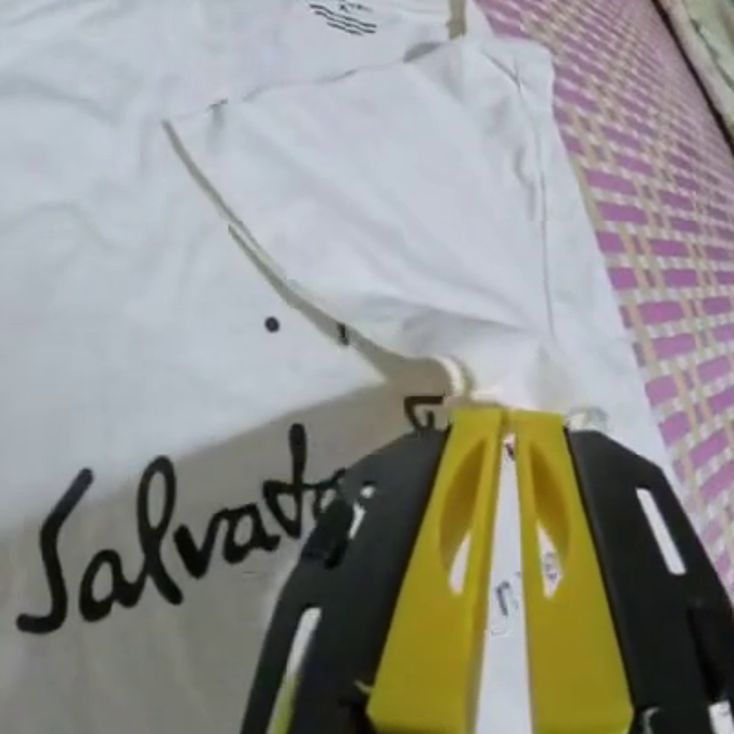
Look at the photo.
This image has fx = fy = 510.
The range from the camera to pixel (243, 252) is 9.0 in.
Of pixel (263, 77) and pixel (223, 358), the lower depth value goes to pixel (223, 358).
Seen from the camera, of pixel (526, 110) and pixel (265, 561) the further one is pixel (526, 110).
From the look of it, pixel (223, 333) is 8.5 in from the camera.
Looking through the camera, pixel (209, 513) is about 7.5 in away.
The actual distance between pixel (526, 110) and pixel (209, 513) is close to 13.9 in.
The Euclidean distance from pixel (223, 358) to pixel (265, 561) measures 3.2 in.
